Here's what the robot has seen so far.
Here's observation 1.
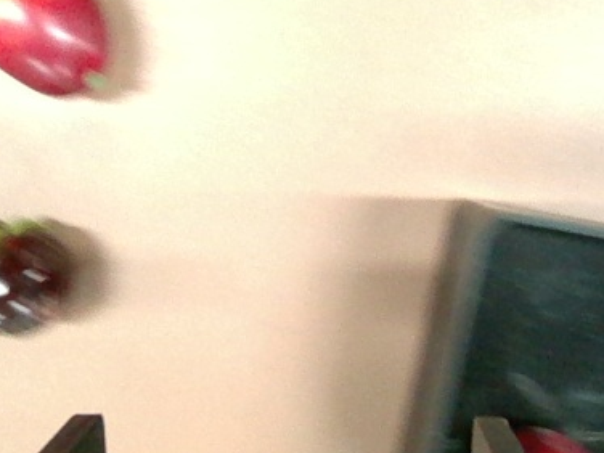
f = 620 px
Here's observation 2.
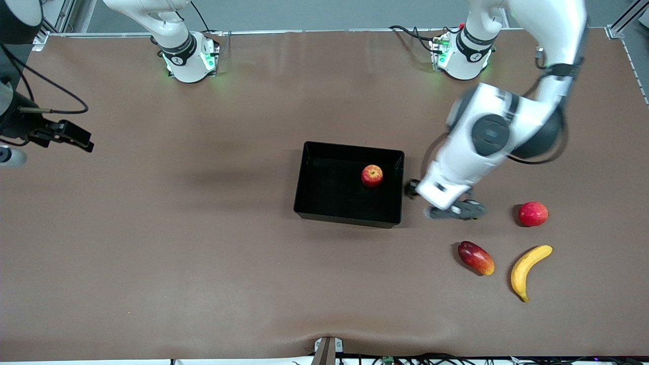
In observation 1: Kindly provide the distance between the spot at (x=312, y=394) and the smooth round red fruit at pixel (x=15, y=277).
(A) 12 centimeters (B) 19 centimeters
(B)
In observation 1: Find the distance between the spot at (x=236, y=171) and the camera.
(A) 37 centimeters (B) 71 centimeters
(A)
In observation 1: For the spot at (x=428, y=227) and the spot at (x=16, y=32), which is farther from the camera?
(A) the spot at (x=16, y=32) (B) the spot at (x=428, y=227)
(B)
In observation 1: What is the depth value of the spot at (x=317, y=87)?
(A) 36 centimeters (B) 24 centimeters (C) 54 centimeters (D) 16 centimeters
(A)
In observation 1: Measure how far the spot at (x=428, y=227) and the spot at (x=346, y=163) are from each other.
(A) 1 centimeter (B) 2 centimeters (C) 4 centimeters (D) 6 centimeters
(D)
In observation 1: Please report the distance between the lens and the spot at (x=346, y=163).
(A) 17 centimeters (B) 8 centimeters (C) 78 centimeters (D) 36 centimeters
(D)
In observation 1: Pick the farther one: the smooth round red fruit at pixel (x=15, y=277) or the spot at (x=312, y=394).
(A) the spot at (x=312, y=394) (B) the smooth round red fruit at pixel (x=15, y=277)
(A)
